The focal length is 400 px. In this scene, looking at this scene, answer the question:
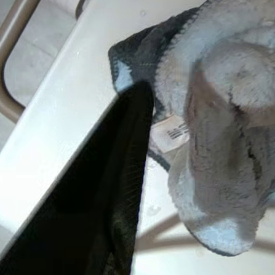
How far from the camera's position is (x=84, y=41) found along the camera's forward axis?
0.246 meters

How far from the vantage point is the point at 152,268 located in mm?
258

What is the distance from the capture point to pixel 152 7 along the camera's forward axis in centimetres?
23.1

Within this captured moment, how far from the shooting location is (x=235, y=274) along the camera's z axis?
0.243m

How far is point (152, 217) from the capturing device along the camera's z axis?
0.253 m

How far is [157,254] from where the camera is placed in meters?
0.256

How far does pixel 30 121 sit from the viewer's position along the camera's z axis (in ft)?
0.863

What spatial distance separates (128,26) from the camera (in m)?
0.237
